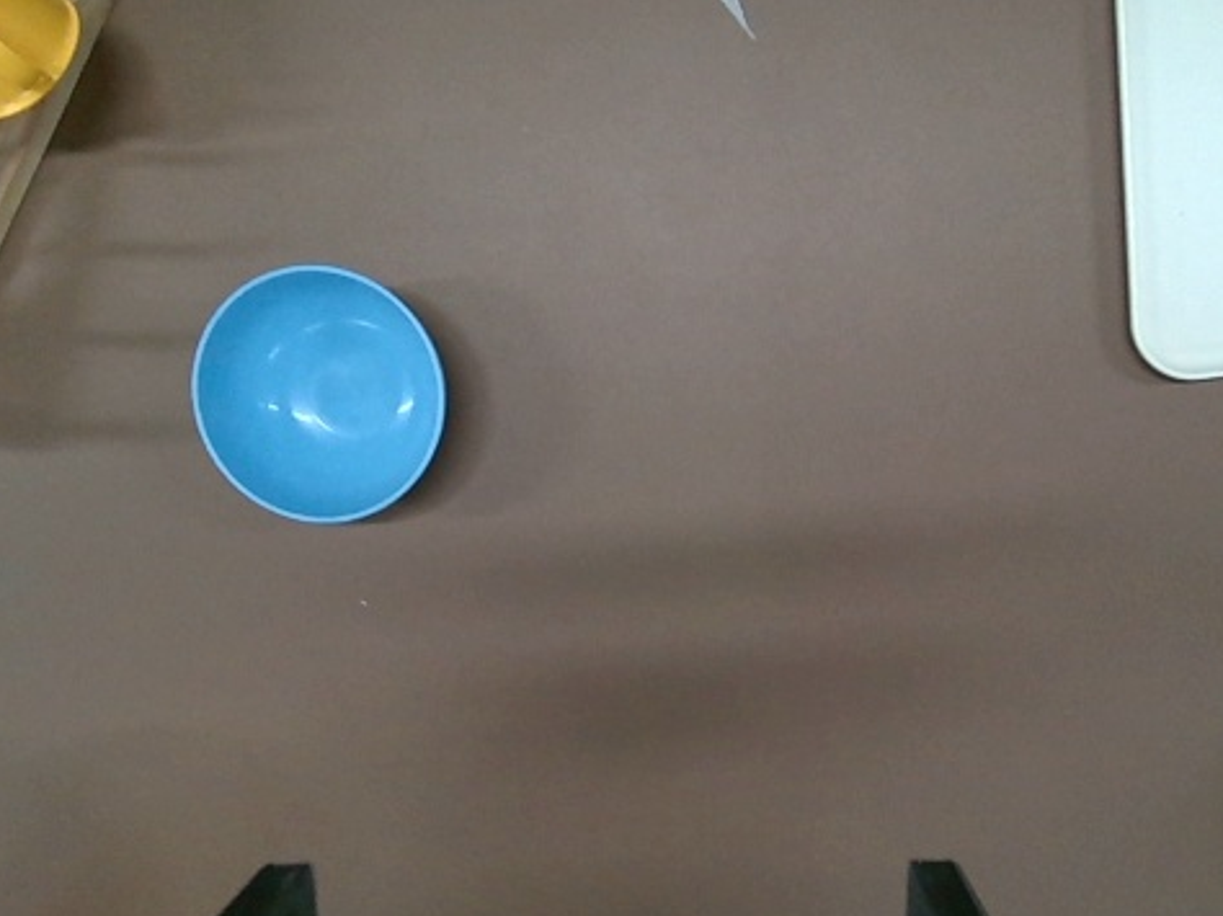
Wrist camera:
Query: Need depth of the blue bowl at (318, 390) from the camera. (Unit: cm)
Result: around 55.9 cm
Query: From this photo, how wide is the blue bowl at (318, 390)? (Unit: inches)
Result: around 5.3 in
